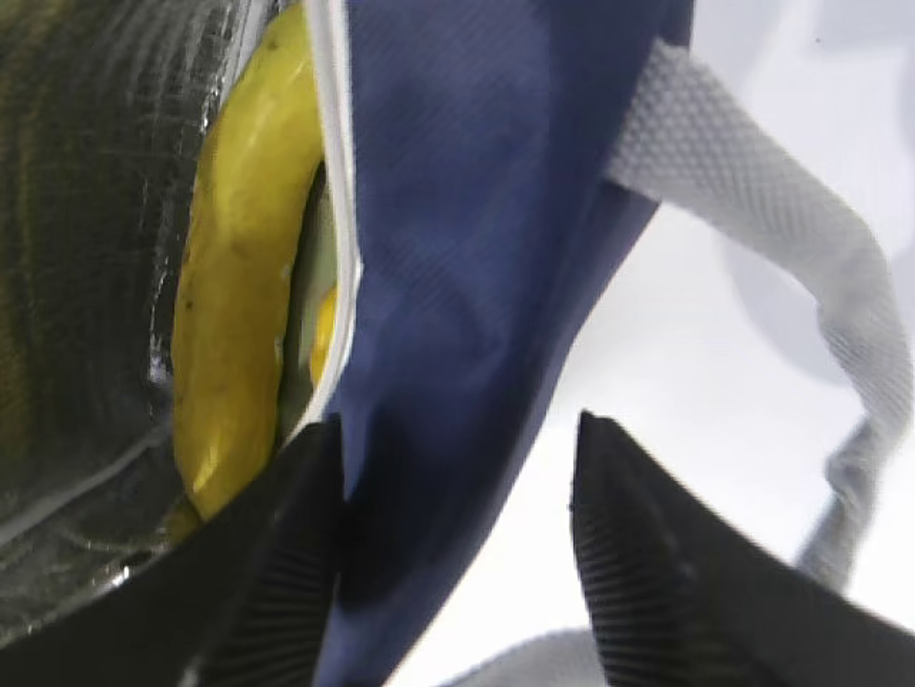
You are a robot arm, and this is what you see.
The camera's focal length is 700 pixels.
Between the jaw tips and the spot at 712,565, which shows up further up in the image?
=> The jaw tips.
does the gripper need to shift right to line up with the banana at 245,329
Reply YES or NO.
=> NO.
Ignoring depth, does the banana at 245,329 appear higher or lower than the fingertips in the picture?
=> Higher.
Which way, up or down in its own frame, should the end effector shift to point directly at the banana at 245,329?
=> Down.
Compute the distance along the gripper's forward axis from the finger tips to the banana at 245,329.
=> 12.5 cm.
